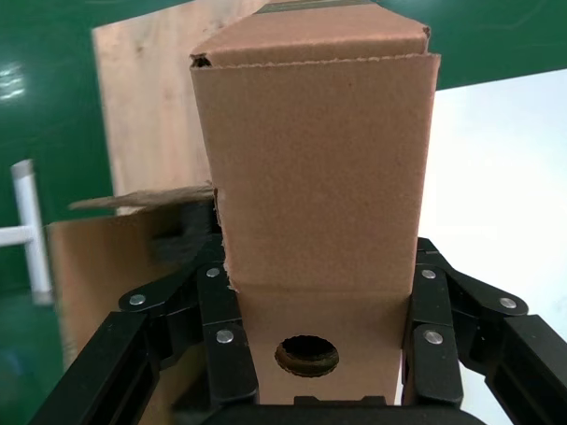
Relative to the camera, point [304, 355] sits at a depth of 14 centimeters.
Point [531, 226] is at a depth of 50 centimeters.
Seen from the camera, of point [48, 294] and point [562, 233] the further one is point [48, 294].
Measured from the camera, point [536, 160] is 48 centimeters away.
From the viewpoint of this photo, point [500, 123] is 48 centimeters away.
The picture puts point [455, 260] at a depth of 53 centimeters.
